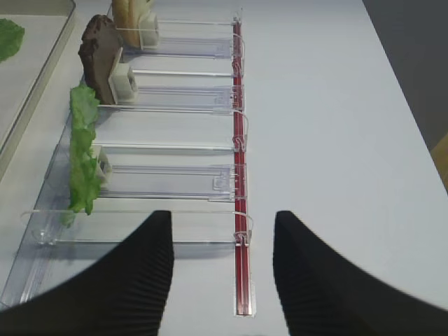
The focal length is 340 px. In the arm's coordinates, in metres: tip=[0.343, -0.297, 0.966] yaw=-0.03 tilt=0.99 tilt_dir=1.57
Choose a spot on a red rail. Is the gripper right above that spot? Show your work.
Red rail: pixel (240, 175)
Spot straight below the gripper: (231, 318)
Error right in the picture ≈ 0.010 m
Error up in the picture ≈ 0.131 m
Picture right, in the arm's axes = (cos(yaw), sin(yaw)) = (cos(-0.03), sin(-0.03)) = (1.000, -0.030)
Picture up, in the arm's axes = (-sin(yaw), cos(yaw)) = (0.030, 1.000)
Move = error right × picture right + error up × picture up = 0.010 × (1.000, -0.030) + 0.131 × (0.030, 1.000) = (0.014, 0.131) m
Target = tip + move = (0.343, -0.297) + (0.014, 0.131) = (0.357, -0.166) m
Distance to move = √(0.014² + 0.131²) = 0.132 m
Lined up (within 0.02 m)? 0.132 ≥ 0.02, so no
